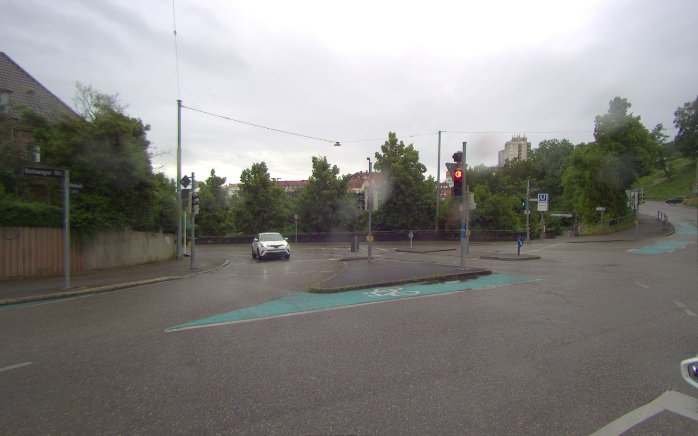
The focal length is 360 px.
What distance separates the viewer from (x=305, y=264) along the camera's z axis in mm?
14848

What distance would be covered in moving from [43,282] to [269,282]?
6.02 metres

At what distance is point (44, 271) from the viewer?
12.0 m

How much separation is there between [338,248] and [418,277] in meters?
15.6

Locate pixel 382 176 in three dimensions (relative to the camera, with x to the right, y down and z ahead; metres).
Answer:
(3.09, -4.21, 35.20)

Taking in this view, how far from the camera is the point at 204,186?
48.0 meters

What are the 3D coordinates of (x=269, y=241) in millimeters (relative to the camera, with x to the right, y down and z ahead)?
(-4575, 1114, 20056)

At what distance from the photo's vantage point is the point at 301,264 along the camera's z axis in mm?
15078

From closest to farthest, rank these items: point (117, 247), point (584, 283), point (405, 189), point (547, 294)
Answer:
point (547, 294)
point (584, 283)
point (117, 247)
point (405, 189)

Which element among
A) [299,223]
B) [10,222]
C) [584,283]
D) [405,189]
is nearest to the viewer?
[584,283]

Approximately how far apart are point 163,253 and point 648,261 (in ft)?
71.1

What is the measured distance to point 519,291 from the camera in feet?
26.3

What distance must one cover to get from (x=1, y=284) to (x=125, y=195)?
5.99 metres

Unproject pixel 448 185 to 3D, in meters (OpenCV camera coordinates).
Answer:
(3.19, -1.13, 11.74)

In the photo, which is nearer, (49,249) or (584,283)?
(584,283)

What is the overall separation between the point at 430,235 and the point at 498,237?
5.51 meters

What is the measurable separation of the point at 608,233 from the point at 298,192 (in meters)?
28.1

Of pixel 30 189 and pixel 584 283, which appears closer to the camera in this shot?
pixel 584 283

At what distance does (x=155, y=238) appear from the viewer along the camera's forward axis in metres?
18.1

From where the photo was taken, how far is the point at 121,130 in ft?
42.8

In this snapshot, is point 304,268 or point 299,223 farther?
point 299,223

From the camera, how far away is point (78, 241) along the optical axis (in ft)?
43.6

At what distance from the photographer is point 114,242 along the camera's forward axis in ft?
48.6
